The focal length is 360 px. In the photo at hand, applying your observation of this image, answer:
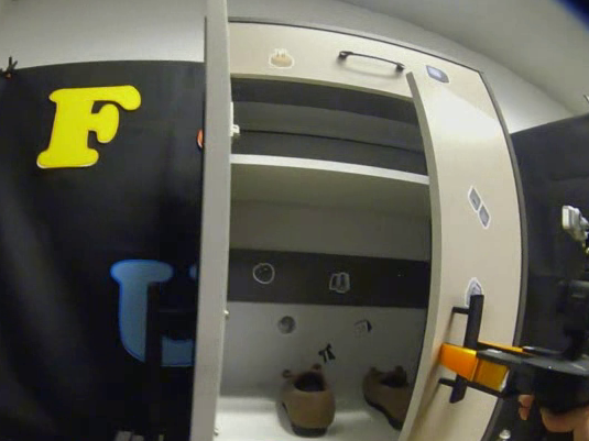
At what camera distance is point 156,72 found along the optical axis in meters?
1.02

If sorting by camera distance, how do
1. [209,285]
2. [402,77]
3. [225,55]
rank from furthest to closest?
1. [402,77]
2. [225,55]
3. [209,285]

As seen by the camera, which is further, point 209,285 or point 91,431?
point 91,431

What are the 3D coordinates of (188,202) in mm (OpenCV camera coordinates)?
(-297, -62, 976)

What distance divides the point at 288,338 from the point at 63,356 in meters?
0.62

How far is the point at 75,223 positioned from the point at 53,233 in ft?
0.23

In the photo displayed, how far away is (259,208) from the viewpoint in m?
0.77

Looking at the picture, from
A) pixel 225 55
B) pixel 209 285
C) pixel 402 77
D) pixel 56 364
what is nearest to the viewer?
pixel 209 285

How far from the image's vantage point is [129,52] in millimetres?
992

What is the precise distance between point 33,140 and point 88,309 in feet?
2.00

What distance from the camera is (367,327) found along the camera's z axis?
766mm

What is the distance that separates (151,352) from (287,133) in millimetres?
738

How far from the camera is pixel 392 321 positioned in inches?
30.78

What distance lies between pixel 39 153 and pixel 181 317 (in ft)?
2.30

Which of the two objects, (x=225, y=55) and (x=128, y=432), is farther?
(x=128, y=432)

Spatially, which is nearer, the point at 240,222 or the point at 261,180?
the point at 261,180

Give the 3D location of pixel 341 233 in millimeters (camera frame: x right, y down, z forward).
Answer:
(108, 30, 798)

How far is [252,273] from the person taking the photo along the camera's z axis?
736mm

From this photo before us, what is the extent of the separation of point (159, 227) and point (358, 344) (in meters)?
0.63

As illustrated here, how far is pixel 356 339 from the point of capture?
29.75 inches

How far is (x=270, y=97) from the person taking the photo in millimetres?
615

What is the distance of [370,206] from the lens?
76.7 centimetres

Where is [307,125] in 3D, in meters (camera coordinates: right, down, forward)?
(0.040, -0.231, 0.743)
